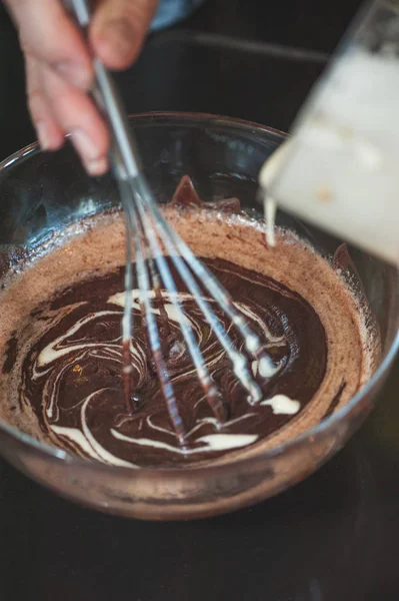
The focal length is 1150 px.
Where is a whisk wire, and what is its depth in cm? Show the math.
Pixel: (154, 325)
Opposite edges: (132, 198), (182, 445)
Size in the image = sqrt((182 - 132)**2 + (445 - 198)**2) = 252 px
Real size ~ 12.0 cm
Distance = focal length * real size / size in the image = 1150 * 12.0 / 252 = 54.8 cm
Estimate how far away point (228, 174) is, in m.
0.675
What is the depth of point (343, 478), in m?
0.566
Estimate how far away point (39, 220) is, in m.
0.667
